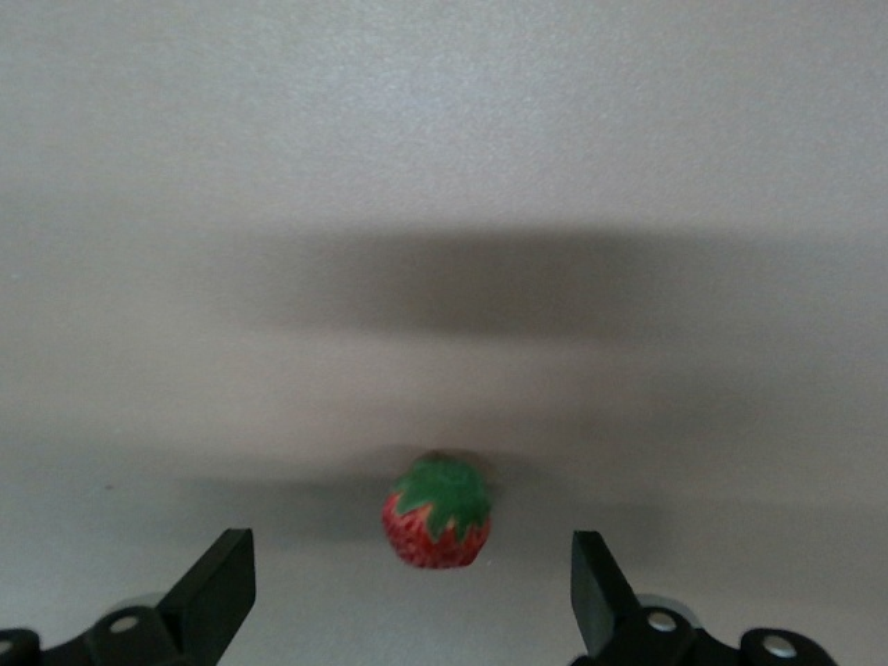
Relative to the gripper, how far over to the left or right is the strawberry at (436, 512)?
right: 0.007 m
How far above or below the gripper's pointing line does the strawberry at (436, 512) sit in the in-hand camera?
up: 0.015 m
